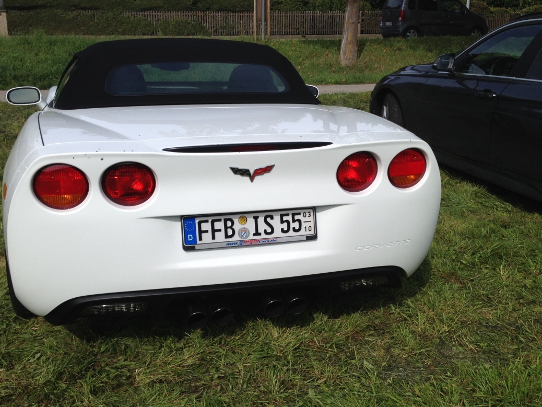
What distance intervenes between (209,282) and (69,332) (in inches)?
36.5

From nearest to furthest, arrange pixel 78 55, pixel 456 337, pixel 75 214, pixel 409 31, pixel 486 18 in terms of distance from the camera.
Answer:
pixel 75 214, pixel 456 337, pixel 78 55, pixel 409 31, pixel 486 18

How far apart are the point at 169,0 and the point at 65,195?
29.0 m

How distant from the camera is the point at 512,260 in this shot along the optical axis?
393 cm

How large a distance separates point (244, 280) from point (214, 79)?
1814 mm

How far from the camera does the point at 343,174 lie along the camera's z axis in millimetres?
2614

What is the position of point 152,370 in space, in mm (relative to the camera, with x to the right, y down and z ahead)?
(-515, 726, 2654)

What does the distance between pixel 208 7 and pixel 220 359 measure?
1171 inches

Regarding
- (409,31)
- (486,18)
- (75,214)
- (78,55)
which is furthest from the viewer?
(486,18)

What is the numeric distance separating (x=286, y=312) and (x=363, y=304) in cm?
70

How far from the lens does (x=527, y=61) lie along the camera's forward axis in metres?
4.63

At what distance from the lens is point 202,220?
2433mm

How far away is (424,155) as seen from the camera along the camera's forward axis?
279cm

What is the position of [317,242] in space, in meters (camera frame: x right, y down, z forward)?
(0.20, 0.16, 2.60)

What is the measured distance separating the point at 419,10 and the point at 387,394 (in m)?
22.9

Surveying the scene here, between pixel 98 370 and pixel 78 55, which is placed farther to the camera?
pixel 78 55

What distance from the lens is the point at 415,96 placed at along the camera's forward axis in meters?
5.91

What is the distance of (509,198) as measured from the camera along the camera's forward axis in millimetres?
5177

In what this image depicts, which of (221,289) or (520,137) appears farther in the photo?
(520,137)

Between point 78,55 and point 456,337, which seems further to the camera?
point 78,55

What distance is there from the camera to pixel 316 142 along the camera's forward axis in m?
2.54

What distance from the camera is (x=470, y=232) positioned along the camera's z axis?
14.3ft

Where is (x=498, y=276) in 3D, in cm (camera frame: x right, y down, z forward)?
(136, 44, 368)
